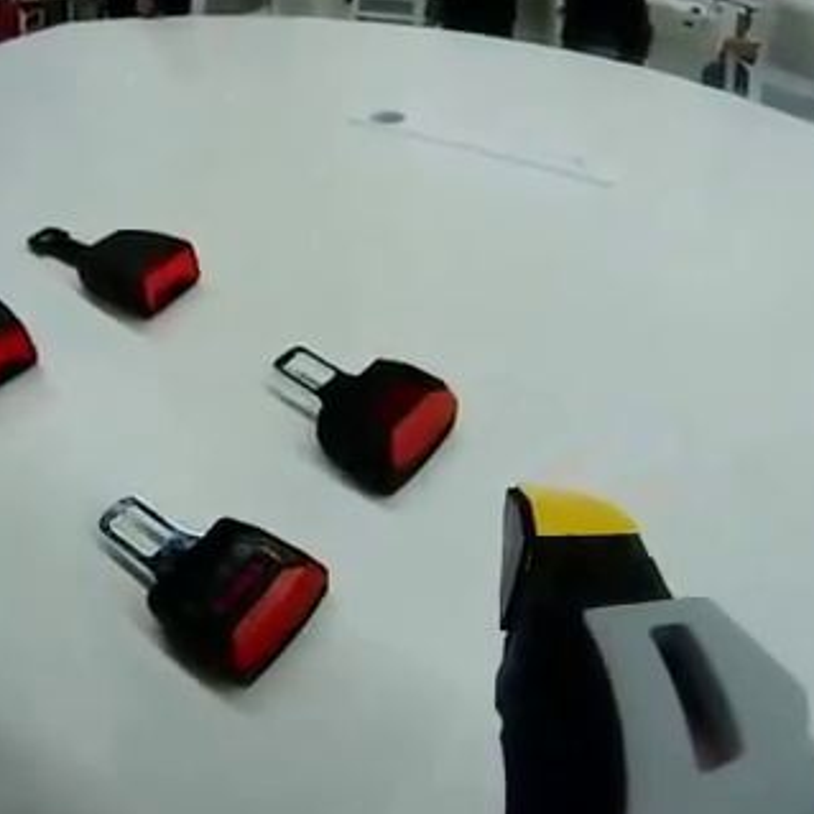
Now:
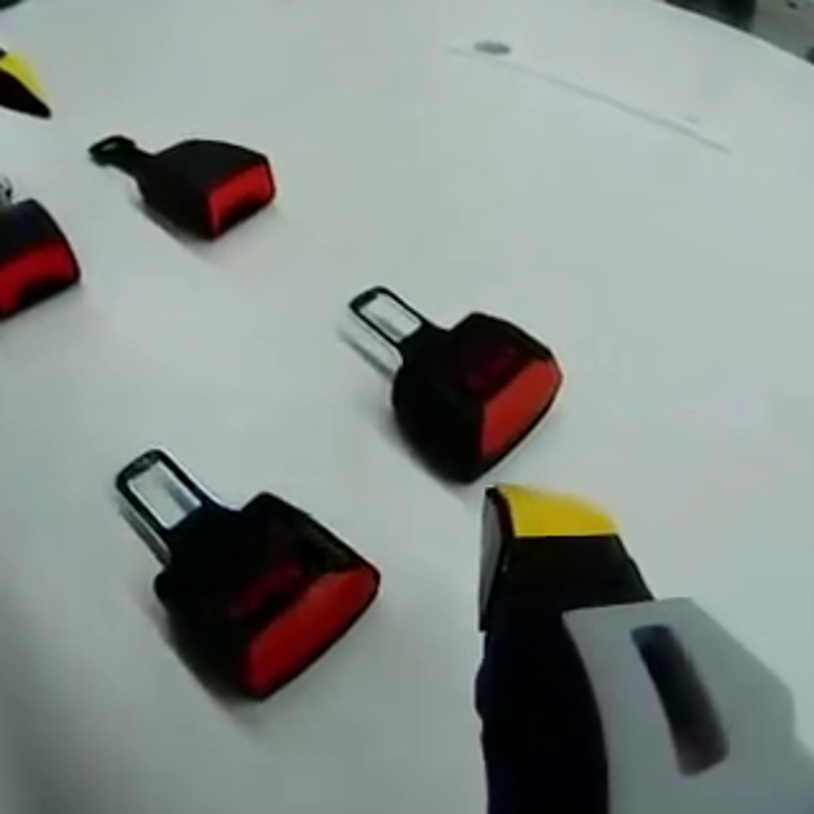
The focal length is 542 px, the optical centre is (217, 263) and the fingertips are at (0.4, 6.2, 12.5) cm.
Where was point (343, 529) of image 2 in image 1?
[290, 541]
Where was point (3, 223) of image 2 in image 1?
out of view
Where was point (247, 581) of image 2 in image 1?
[223, 585]
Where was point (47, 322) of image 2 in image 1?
[12, 401]
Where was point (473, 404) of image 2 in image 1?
[383, 431]
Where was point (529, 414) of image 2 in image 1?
[433, 435]
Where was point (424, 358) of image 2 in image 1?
[340, 400]
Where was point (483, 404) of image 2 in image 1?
[391, 430]
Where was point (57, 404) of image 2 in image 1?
[34, 469]
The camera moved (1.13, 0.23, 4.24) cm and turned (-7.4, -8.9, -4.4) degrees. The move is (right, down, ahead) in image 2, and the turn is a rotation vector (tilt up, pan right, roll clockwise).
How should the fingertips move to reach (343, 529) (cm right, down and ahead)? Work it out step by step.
Match in image 1: (290, 541)
Lens distortion: too large to triangulate
Depth by eye ≈ 15.5 cm
Right of the camera ≈ 4.0 cm
Down from the camera ≈ 8.5 cm
Offset = (right, down, depth) − fingertips = (4.0, 8.5, 15.5) − (0.4, 6.2, 12.5) = (3.6, 2.3, 3.0) cm
If I closed now, would that point be between the fingertips? no
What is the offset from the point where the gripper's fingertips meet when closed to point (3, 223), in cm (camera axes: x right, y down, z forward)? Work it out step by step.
Match in image 1: out of view, so can't triangulate
Depth by eye ≈ 27.6 cm
Right of the camera ≈ -11.5 cm
Down from the camera ≈ -2.2 cm
Offset = (right, down, depth) − fingertips = (-11.5, -2.2, 27.6) − (0.4, 6.2, 12.5) = (-11.9, -8.4, 15.1) cm
If I closed now, would that point be between the fingertips? no
